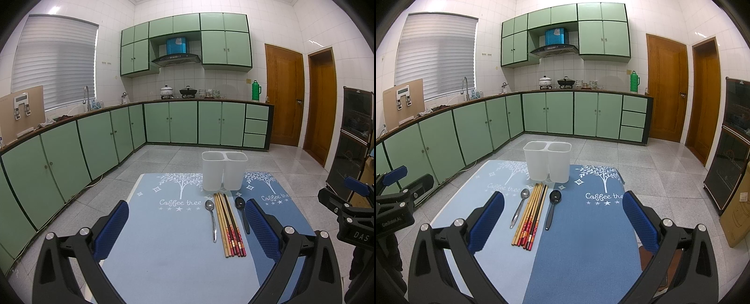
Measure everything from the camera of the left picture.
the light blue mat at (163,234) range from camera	1ft
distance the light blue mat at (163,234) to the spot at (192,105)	7ft
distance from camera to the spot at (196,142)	8ft
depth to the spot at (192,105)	7ft
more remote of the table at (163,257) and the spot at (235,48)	the spot at (235,48)
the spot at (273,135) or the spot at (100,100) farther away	the spot at (273,135)
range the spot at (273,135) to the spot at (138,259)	10ft
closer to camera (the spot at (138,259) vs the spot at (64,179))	the spot at (138,259)
